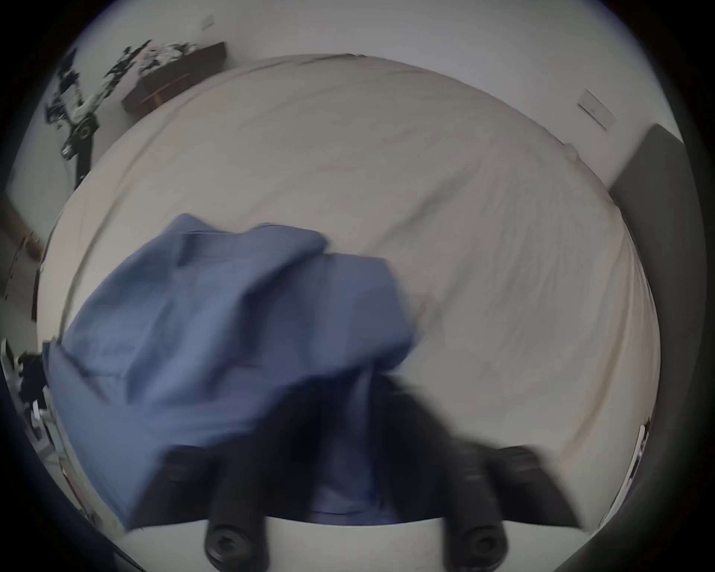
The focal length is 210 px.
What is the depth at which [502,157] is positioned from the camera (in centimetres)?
22.2

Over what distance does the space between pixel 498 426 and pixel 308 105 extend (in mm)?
432

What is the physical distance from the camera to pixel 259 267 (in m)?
0.115

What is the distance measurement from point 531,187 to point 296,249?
302mm

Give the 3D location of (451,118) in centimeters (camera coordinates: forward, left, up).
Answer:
(26.1, -15.9, 28.6)

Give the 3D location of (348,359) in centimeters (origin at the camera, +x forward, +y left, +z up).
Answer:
(10.2, 0.5, -3.7)

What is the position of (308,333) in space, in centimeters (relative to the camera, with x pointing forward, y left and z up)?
(11.0, 2.7, -2.6)

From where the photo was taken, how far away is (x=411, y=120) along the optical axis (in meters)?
0.234

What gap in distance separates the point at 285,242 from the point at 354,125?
199mm

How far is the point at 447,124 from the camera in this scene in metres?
0.244

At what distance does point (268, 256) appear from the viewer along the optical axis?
0.389ft

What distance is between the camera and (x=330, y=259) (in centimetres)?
12.9

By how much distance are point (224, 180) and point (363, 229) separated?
5.93 inches

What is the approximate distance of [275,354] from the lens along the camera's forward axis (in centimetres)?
10.5

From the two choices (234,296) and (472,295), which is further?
(472,295)

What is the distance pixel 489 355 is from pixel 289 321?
0.411 ft

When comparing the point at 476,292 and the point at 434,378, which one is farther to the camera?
the point at 476,292

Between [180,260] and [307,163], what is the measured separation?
139 millimetres

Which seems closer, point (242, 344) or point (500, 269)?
point (242, 344)

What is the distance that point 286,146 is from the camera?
0.615ft

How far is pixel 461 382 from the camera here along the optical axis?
107 mm
